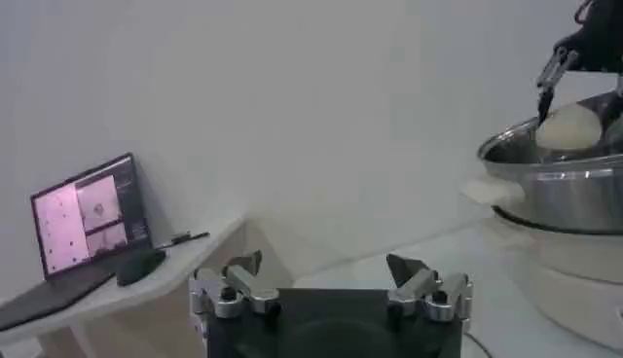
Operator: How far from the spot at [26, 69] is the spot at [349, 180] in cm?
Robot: ~92.1 centimetres
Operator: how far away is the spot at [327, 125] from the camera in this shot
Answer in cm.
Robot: Somewhere near 74.3 centimetres.
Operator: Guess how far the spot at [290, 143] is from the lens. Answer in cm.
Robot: I'd estimate 76.8 centimetres.
